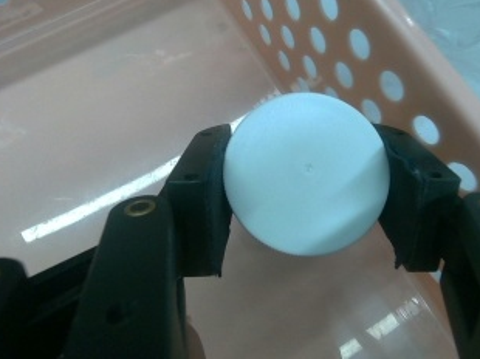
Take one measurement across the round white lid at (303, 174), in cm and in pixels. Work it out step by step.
Real size ≈ 4.4 cm
Edge pixels: (223, 174), (389, 174)
Size in the image = 389 - 223 = 166 px
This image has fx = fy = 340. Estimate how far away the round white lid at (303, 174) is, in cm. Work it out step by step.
Distance = focal length * real size / size in the image = 340 * 4.4 / 166 = 9.0 cm
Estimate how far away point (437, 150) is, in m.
0.08
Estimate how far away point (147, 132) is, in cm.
15.4
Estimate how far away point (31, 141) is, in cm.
15.0
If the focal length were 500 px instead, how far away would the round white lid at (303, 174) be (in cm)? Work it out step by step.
Distance = focal length * real size / size in the image = 500 * 4.4 / 166 = 13.3 cm
